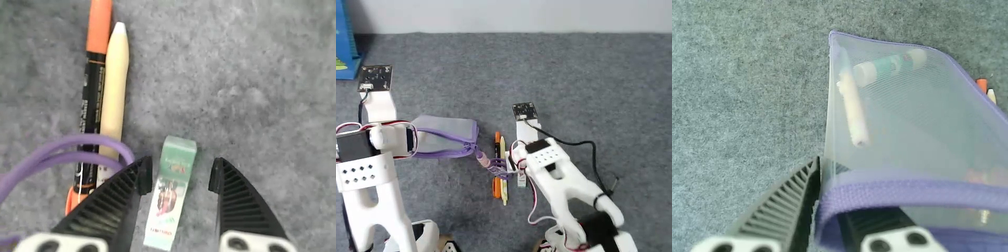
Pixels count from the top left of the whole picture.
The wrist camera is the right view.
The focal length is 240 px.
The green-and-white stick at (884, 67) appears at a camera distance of 20.0 cm.
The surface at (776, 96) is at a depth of 26.9 cm.
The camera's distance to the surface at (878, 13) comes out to 26.5 cm.
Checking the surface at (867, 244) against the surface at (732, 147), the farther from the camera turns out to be the surface at (732, 147).
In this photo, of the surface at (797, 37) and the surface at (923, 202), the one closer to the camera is the surface at (923, 202).
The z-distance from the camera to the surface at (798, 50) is 26.8 cm.
